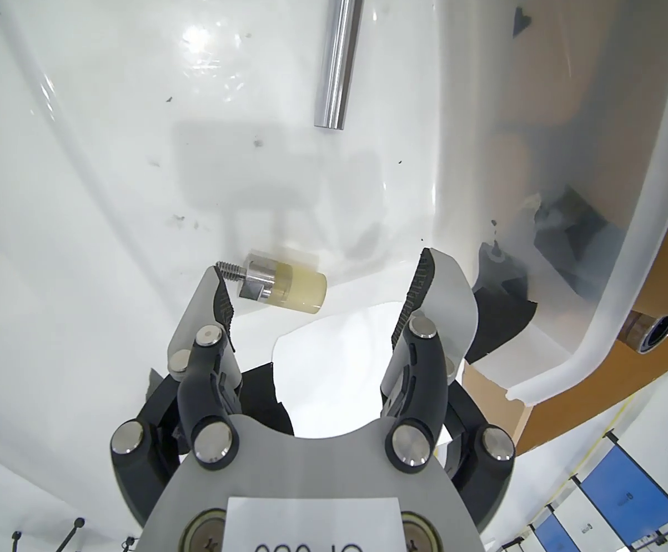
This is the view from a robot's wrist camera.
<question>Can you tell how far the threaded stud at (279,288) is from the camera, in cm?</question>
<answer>About 13.8 centimeters.</answer>
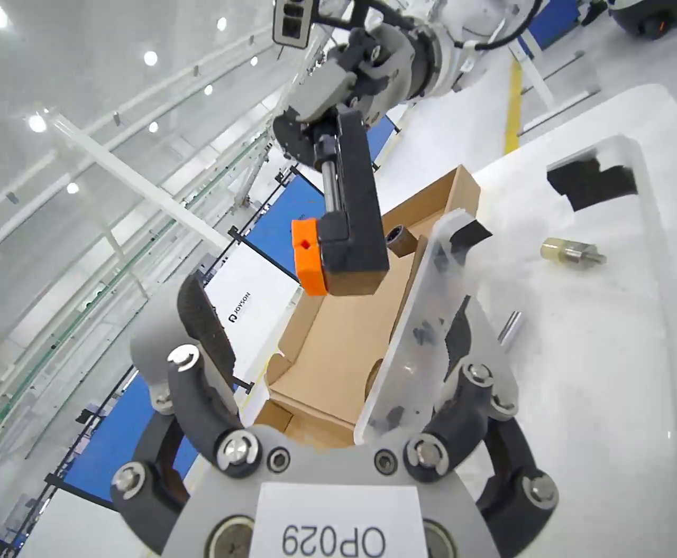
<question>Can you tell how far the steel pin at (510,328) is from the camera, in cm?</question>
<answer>About 25.9 centimeters.</answer>
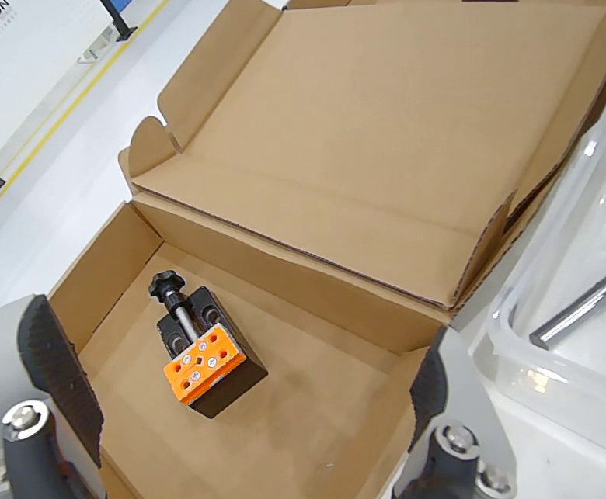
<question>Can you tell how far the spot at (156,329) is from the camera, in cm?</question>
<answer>About 33.5 centimeters.</answer>
